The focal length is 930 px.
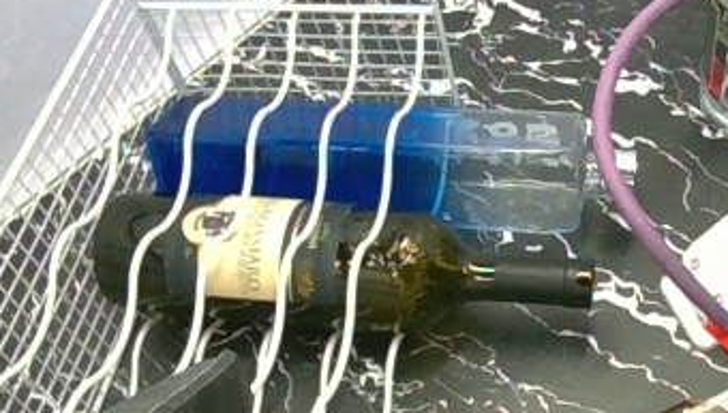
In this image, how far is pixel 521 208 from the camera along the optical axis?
58.6 cm

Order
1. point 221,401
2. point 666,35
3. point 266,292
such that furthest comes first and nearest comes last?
point 666,35, point 266,292, point 221,401

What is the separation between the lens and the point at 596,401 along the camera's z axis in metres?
0.522

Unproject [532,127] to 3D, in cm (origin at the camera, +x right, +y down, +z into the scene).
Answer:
(10.7, -5.0, 58.3)

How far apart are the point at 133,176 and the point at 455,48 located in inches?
10.18

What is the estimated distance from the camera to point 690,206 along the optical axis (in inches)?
23.29

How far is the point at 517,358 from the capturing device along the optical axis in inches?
21.73

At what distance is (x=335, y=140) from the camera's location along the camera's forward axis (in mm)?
577

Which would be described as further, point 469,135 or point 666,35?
point 666,35

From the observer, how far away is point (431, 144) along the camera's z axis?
22.21 inches

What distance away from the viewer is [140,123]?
2.481ft

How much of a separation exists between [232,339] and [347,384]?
84mm

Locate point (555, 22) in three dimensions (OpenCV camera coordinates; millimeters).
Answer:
(153, -146, 730)

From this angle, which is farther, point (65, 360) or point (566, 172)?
point (65, 360)

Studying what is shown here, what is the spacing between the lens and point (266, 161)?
599 millimetres

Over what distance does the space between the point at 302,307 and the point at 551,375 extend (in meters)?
0.151

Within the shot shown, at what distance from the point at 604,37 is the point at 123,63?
0.365m

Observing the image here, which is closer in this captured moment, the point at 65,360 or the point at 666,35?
the point at 65,360

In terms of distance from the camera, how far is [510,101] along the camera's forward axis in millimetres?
686

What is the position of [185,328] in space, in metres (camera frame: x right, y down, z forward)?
(-0.111, 0.079, 0.618)

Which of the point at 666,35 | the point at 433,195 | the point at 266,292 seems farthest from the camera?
the point at 666,35

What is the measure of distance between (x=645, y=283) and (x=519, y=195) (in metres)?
0.097

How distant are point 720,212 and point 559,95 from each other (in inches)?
6.16
